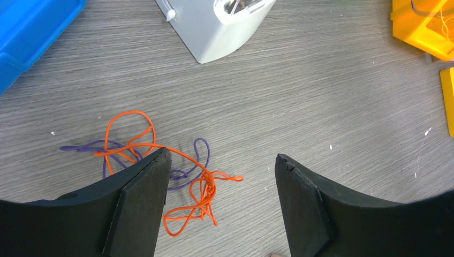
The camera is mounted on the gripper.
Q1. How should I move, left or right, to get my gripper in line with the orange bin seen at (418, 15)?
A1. right

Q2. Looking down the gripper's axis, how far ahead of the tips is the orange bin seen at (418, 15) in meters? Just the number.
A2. 0.279

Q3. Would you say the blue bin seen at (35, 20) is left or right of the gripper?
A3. left

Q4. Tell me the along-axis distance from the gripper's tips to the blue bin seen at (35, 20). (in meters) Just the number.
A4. 0.071

